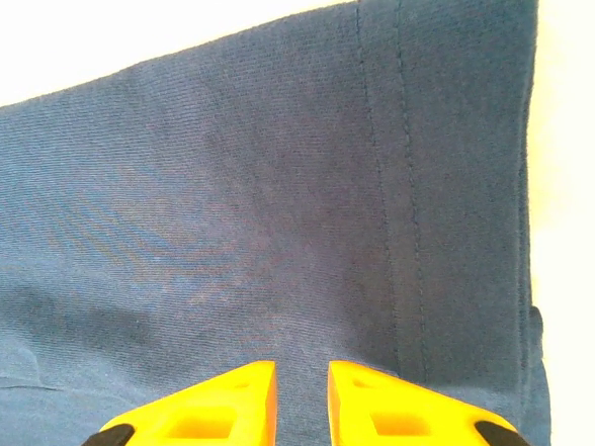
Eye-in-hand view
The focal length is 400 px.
The stitched hem at (401,220) lies at roughly 8.7 cm from the camera.
The surface at (279,416) sits deeper in the scene than the surface at (386,115), by 3.5 cm.
Looking at the surface at (101,289) and the surface at (567,119), the camera sits closer to the surface at (567,119).
Seen from the camera, the surface at (484,71) lies at a depth of 7.4 cm.
The distance between the lens and the surface at (514,249) is 8.4 cm.
Seen from the camera, the surface at (509,399) lies at a depth of 9.2 cm.
